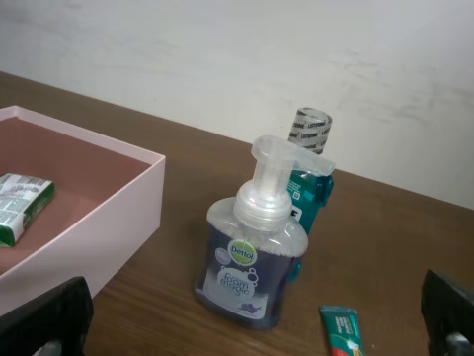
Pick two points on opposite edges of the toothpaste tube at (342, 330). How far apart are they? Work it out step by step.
Actual size: about 3.1 cm
Opposite edges: (326, 333), (359, 328)
Size in the image = sqrt((359 - 326)^2 + (333 - 328)^2) = 33 px
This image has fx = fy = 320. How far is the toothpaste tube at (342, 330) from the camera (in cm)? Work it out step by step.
Depth = focal length * actual size / size in the image = 320 * 3.1 / 33 = 30.1 cm
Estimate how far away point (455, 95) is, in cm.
52.9
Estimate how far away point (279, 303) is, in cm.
27.4
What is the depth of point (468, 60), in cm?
50.5
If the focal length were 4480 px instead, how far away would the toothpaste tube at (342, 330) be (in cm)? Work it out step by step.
Depth = focal length * actual size / size in the image = 4480 * 3.1 / 33 = 420.8 cm
